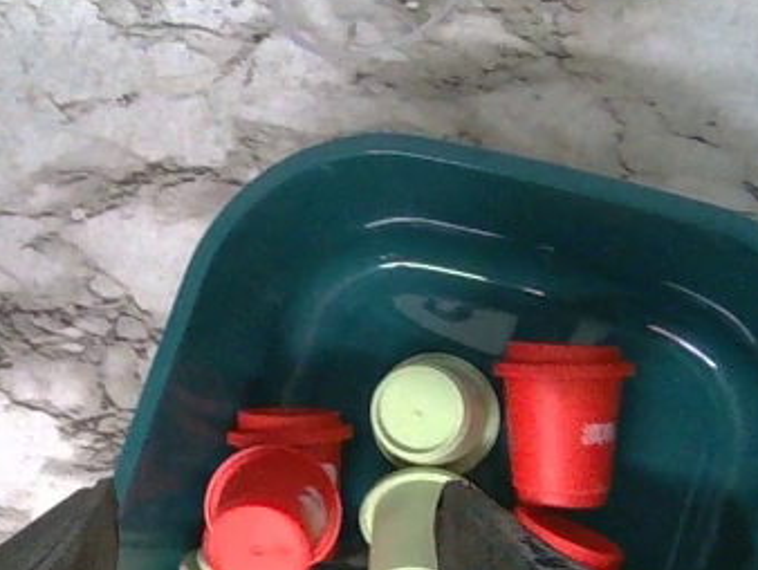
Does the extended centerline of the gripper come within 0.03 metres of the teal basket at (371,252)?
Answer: no
